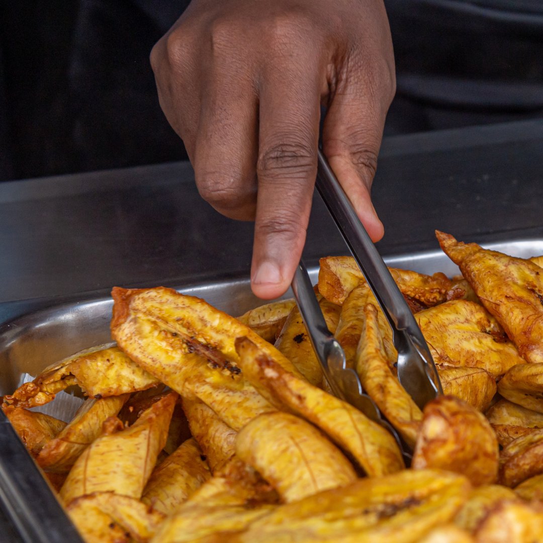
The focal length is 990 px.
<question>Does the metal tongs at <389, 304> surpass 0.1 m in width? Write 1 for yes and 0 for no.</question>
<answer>0</answer>
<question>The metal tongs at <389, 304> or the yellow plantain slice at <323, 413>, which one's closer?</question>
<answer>yellow plantain slice</answer>
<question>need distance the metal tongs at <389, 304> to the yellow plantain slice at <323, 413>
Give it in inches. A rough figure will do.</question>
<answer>4</answer>
